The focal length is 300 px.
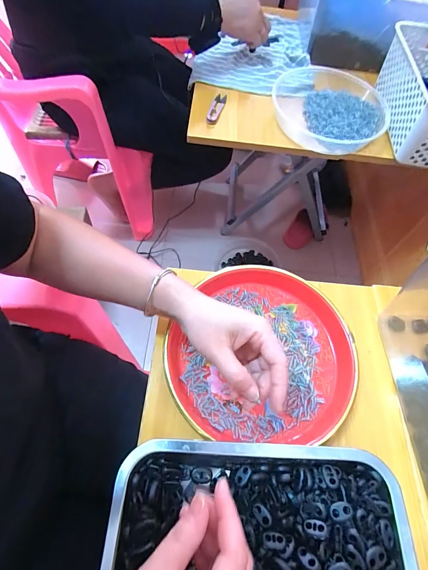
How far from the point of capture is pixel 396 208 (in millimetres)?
1126

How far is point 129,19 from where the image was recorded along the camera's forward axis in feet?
2.34

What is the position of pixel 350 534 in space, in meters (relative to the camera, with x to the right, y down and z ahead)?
(0.119, 0.218, 0.264)

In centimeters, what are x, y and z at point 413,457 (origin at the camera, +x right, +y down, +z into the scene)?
(22.9, 19.8, 34.5)

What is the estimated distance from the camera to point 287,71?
0.73 meters

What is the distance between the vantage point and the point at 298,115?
667mm

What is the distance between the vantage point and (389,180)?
3.594ft

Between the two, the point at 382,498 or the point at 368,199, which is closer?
the point at 382,498

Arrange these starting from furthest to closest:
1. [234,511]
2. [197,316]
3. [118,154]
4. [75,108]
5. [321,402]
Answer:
1. [118,154]
2. [75,108]
3. [321,402]
4. [197,316]
5. [234,511]

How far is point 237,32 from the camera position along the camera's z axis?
27.74 inches

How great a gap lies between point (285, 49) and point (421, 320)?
0.80 m

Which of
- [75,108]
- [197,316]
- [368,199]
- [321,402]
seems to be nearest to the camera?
[197,316]

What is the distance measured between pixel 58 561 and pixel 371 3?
121.2cm

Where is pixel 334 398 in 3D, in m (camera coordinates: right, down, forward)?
(0.143, 0.135, 0.361)

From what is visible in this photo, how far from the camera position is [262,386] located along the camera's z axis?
27.5 cm

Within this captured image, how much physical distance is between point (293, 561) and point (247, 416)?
0.406ft

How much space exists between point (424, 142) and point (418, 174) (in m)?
0.54

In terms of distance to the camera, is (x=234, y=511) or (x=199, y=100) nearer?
(x=234, y=511)

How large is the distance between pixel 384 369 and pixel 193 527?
30.9cm

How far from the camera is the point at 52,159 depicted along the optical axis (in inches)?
35.24

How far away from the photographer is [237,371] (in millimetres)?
259

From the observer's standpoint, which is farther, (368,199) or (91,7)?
(368,199)

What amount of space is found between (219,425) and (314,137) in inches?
21.59
